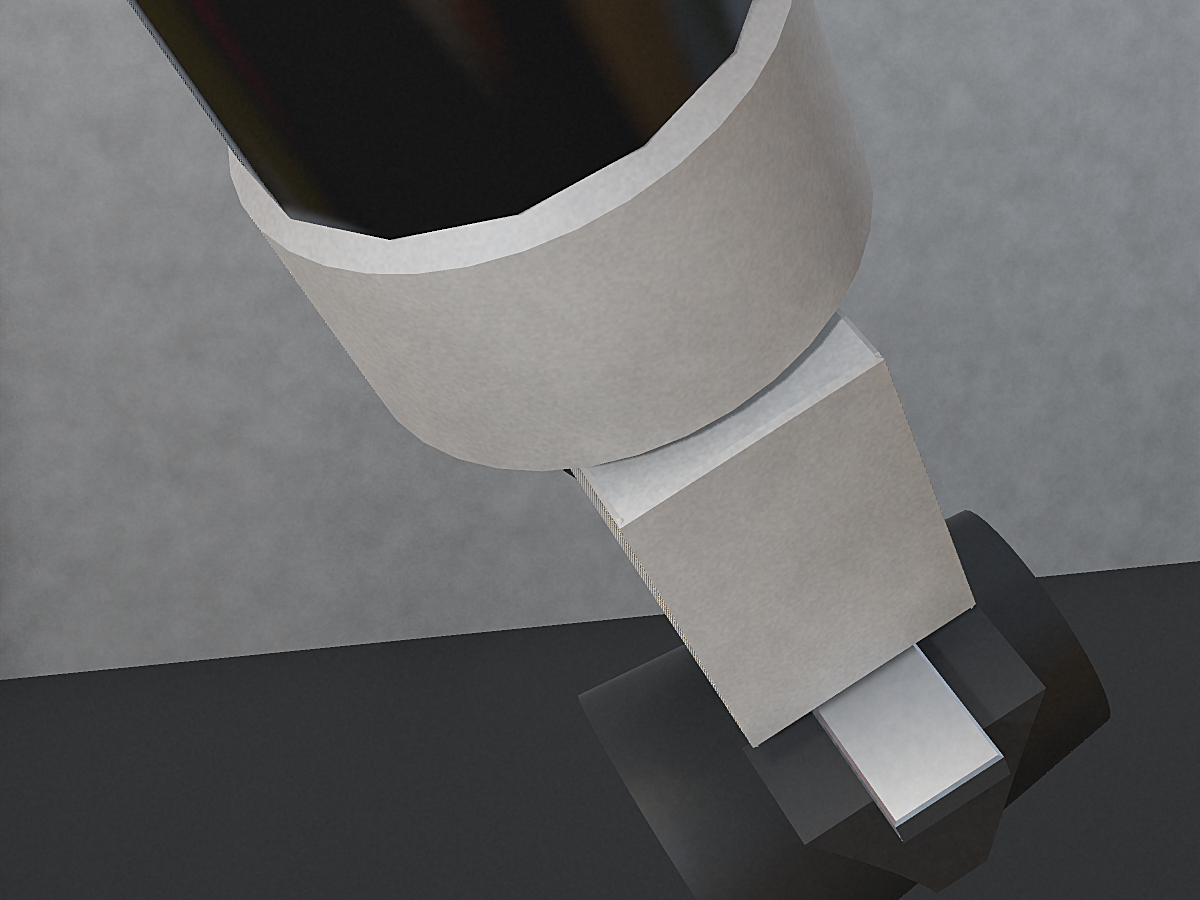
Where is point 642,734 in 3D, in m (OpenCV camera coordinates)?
(0.007, 0.049, 0.321)

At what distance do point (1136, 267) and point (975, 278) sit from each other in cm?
29.4

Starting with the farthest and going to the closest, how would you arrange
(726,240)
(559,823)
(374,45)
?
(559,823) → (726,240) → (374,45)

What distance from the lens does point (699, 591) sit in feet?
0.77

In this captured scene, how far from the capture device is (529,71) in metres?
0.18

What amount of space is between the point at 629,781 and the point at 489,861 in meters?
2.12

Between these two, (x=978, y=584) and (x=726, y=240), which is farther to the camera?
(x=978, y=584)

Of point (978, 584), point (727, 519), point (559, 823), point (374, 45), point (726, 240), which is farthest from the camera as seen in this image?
point (559, 823)

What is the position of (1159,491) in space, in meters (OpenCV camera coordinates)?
(0.985, 0.073, 3.263)

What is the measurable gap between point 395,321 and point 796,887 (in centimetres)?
14.9

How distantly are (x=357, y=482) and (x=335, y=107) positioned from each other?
2695 mm

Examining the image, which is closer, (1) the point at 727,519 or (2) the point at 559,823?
(1) the point at 727,519

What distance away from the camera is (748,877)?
1.020ft

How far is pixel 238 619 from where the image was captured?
9.447 ft

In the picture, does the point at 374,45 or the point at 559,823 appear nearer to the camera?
the point at 374,45

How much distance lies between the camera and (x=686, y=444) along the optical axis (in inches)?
8.79

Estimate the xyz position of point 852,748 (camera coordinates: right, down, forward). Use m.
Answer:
(0.035, 0.041, 0.257)

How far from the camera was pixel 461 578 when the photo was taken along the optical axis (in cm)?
295.8

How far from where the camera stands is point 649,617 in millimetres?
3066

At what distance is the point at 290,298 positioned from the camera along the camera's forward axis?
272.6cm

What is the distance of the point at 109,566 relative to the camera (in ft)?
9.16

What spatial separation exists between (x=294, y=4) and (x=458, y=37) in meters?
0.02
